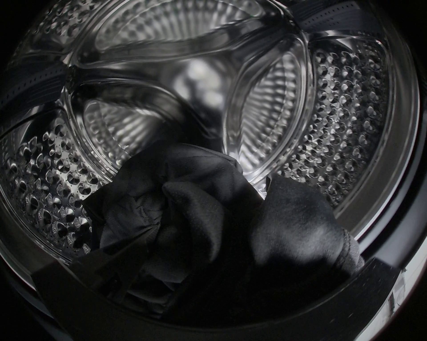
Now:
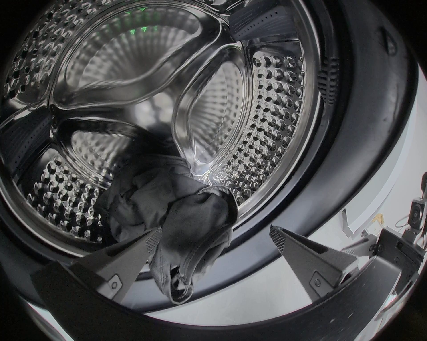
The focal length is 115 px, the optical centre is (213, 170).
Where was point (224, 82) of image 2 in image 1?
[280, 77]
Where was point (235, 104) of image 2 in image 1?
[291, 104]
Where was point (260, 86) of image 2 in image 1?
[322, 85]
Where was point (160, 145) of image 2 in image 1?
[202, 132]
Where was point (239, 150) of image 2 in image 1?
[292, 160]
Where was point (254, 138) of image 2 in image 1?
[313, 147]
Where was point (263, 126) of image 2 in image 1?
[325, 132]
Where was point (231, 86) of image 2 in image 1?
[289, 82]
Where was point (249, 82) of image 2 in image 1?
[308, 80]
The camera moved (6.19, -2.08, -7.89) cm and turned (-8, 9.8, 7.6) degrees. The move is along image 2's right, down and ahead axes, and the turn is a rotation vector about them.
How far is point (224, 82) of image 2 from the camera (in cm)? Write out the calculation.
Match in image 1: (280, 77)
Lens distortion: too large to triangulate
Depth by eye: about 24.9 cm
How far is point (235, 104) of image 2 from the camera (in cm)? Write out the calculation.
Match in image 1: (291, 104)
Lens distortion: too large to triangulate
Depth by eye: about 30.4 cm
